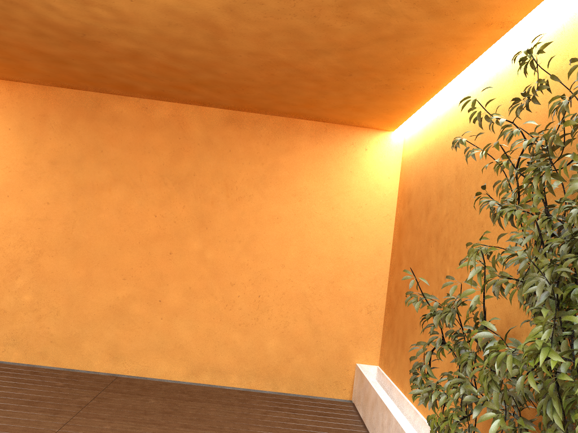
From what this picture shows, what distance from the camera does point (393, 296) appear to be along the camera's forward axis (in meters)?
5.24

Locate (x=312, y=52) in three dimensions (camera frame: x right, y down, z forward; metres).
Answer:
(0.17, -1.19, 3.61)

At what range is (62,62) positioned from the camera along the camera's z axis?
4.57m

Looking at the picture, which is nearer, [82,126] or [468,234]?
[468,234]

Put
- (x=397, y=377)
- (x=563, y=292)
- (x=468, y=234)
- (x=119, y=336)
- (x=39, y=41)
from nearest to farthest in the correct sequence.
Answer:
(x=563, y=292) < (x=468, y=234) < (x=39, y=41) < (x=397, y=377) < (x=119, y=336)

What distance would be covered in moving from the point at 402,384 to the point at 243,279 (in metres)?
1.97

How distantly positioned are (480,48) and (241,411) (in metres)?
3.62

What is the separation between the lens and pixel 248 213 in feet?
18.0

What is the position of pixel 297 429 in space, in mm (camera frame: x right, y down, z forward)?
(76, 1859, 4366)

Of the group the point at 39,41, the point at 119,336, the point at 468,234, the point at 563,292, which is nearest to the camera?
the point at 563,292

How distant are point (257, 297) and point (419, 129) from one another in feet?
8.06

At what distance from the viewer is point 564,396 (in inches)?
61.2

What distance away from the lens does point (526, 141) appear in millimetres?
2403

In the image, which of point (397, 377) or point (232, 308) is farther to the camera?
point (232, 308)

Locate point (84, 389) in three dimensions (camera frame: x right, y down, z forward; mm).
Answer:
(-1918, 1631, 4705)

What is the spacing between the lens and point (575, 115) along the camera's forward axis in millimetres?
2174

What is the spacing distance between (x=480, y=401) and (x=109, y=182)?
15.0 feet

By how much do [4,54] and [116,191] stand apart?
1662 millimetres

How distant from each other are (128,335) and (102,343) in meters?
0.28

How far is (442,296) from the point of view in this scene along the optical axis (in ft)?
12.5

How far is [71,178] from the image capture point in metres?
5.44

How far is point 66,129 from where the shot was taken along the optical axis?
5.46 m

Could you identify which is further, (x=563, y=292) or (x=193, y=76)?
(x=193, y=76)
